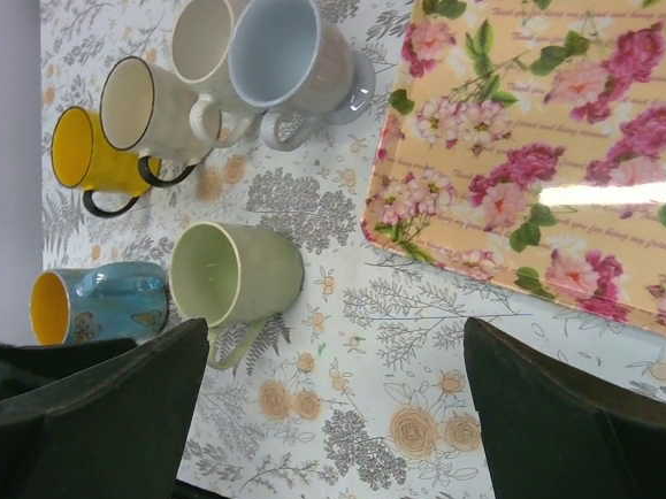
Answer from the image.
> Is the floral tray at [541, 168] sitting left or right of the fingertips?
right
> please estimate depth for the floral tray at [541, 168]
Report lengths in inches.
12.1 inches
